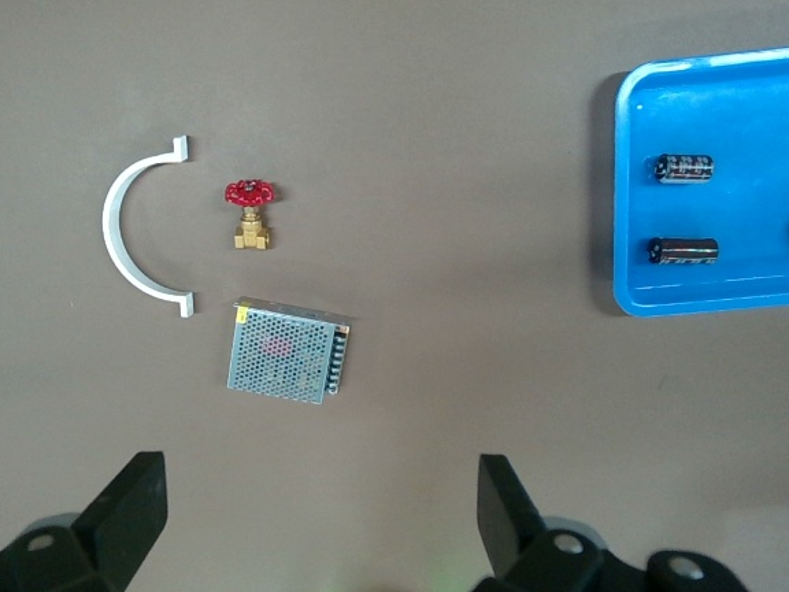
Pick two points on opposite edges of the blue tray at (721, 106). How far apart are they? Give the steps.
Physical size ≈ 26.2 cm
Edge pixels: (701, 58), (701, 311)
Size in the image = 311 - 58 = 253 px
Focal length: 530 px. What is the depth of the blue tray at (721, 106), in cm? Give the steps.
Distance from the camera = focal length · physical size / size in the image = 530 · 26.2 / 253 = 54.9 cm
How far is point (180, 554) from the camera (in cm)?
70.1
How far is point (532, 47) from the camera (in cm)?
54.8
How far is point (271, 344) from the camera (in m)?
0.59
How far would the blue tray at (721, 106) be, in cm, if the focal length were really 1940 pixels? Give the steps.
Distance from the camera = focal length · physical size / size in the image = 1940 · 26.2 / 253 = 200.9 cm
